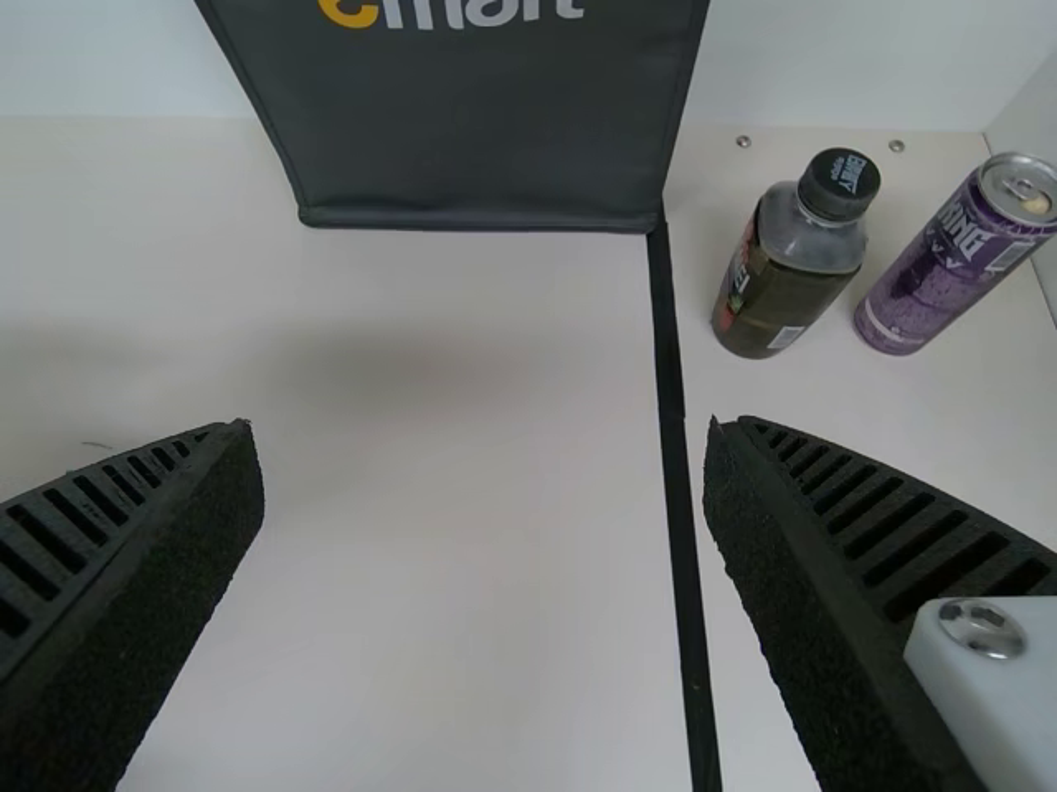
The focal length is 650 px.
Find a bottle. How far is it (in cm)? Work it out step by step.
Pixel: (801, 248)
Opposite edges: (745, 229), (850, 278)
Size in pixels = sqrt((850 - 745)^2 + (278 - 229)^2) = 116 px
True size ≈ 7.0 cm
Distance = focal length * true size / size in pixels = 650 * 7.0 / 116 = 39.2 cm
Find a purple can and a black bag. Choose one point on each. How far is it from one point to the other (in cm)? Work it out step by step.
Purple can: pixel (1000, 215), depth ≈ 36.7 cm
Black bag: pixel (413, 114), depth ≈ 44.6 cm
Offset in the image plane ≈ 36.1 cm
Depth offset = 44.6 - 36.7 = 7.9 cm
Straight-line distance = sqrt(offset in the image plane^2 + depth offset^2) = sqrt(36.1^2 + 7.9^2) = 37.0 cm
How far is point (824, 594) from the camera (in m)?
0.073
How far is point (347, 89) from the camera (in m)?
0.427
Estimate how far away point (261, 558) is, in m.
0.425
